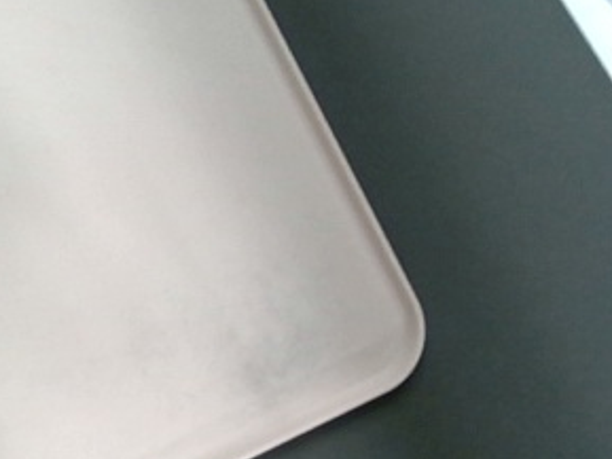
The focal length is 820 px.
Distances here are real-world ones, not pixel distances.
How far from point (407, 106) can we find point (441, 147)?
0.094ft

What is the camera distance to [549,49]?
47.2 centimetres

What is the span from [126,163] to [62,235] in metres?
0.052

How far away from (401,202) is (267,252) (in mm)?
77

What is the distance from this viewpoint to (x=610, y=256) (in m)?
0.454

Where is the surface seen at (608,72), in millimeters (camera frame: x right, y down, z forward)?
(165, -85, 473)

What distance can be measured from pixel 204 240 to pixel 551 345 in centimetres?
19.2

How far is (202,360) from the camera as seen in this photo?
0.422m

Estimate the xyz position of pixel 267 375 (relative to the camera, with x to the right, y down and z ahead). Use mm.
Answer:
(-20, 77, 424)

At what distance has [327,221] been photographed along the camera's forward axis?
44.2 cm

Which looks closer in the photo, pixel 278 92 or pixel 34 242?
pixel 34 242

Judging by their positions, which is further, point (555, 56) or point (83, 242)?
point (555, 56)

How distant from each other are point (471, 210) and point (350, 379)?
4.42 inches

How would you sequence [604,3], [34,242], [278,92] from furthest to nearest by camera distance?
[604,3], [278,92], [34,242]

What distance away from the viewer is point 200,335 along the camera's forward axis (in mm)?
425

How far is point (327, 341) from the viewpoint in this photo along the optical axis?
1.412 ft

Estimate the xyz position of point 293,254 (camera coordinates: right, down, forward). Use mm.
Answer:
(-8, 14, 437)

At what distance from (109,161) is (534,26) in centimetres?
24.7

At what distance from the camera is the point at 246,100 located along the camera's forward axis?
45.1 cm

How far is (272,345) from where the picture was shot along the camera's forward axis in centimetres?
42.7

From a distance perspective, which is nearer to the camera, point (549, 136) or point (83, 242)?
point (83, 242)

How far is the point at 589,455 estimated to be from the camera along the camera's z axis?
17.06 inches

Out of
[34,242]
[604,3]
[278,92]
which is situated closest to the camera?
[34,242]
